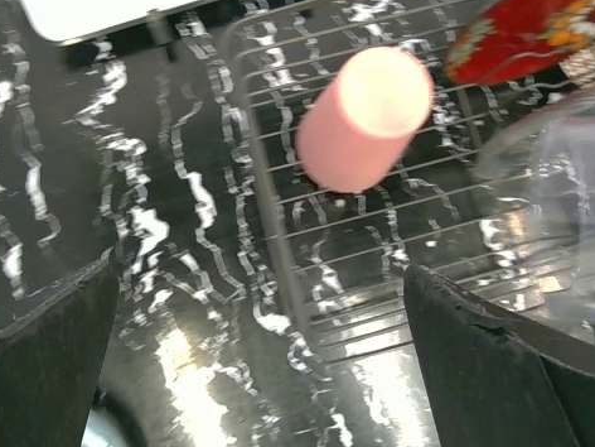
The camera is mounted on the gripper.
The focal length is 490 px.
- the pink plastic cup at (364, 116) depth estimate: 30 centimeters
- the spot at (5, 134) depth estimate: 44 centimeters
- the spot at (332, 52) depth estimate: 47 centimeters
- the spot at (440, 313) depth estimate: 12 centimeters
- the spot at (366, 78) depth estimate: 31 centimeters
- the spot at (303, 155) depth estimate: 42 centimeters
